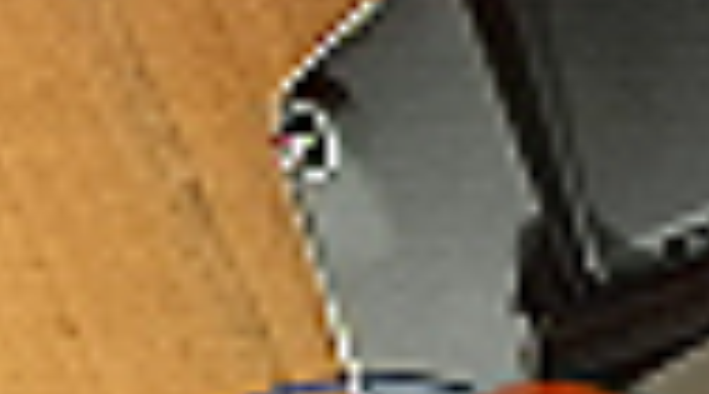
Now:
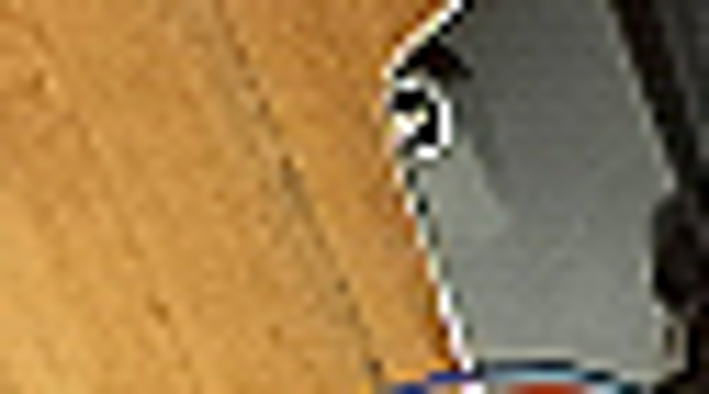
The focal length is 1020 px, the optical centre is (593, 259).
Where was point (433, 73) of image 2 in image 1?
[319, 101]
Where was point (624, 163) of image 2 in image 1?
[492, 188]
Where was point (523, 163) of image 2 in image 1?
[401, 188]
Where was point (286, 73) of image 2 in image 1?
[192, 94]
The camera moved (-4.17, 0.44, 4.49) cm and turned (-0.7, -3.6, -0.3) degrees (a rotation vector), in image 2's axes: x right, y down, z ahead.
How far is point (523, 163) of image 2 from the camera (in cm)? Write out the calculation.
In image 1: (401, 188)
Lens distortion: small
Without the rotation = (401, 188) rotated by (0.7, 3.6, 0.3) degrees = (467, 175)
Shift in x = 467 - 523 = -56 px
Pixels from centre = 467 - 593 = -126 px
Depth = (focal length × move right - pixels from centre × move ahead) / shift = (1020 × (-4.17) - (-126) × 4.49) / (-56) = (-4253.4 - (-565.74)) / (-56) = -3687.66 / (-56) = 65.9 cm
